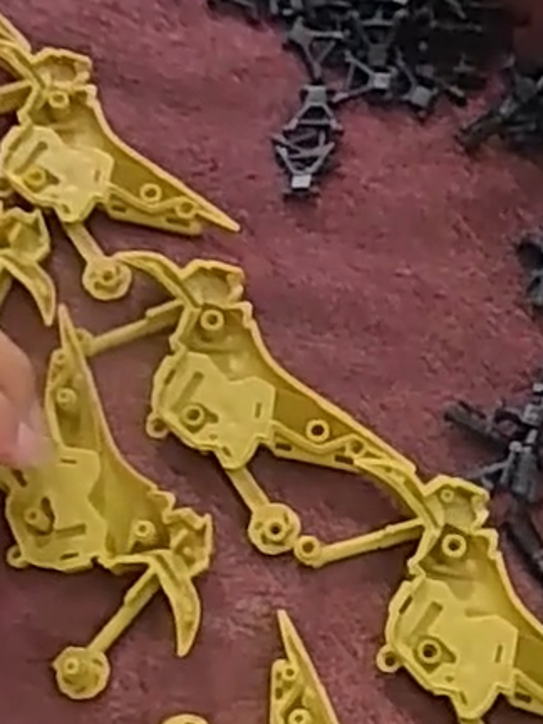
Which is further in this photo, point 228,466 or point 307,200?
point 307,200

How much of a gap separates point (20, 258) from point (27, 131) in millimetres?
48

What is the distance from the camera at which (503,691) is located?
28.0 cm

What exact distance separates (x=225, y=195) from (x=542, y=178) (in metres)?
0.105

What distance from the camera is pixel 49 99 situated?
0.378 meters

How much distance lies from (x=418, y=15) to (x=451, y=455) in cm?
15.8

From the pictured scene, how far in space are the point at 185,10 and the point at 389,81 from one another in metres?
0.081

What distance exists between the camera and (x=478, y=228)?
0.353 m

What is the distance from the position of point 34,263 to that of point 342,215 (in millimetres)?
99

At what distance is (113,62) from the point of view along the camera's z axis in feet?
1.277

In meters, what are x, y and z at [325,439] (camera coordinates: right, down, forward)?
(0.016, 0.023, 0.314)

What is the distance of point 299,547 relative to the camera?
30.1 cm

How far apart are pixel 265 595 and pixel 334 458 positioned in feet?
0.145

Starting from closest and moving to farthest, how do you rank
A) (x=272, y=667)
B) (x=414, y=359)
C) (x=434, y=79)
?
(x=272, y=667) → (x=414, y=359) → (x=434, y=79)

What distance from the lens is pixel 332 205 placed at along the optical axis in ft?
1.185

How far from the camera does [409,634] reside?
28.7 cm

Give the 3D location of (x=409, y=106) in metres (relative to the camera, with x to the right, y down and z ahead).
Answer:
(0.048, -0.088, 0.378)

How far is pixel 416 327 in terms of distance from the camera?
1.101ft

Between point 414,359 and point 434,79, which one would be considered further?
point 434,79

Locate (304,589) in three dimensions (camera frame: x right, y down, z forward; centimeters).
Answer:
(0.9, 6.4, 30.4)

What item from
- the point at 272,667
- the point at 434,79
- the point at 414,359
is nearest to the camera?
the point at 272,667

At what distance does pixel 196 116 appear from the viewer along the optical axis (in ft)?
1.245

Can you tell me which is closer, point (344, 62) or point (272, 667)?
point (272, 667)
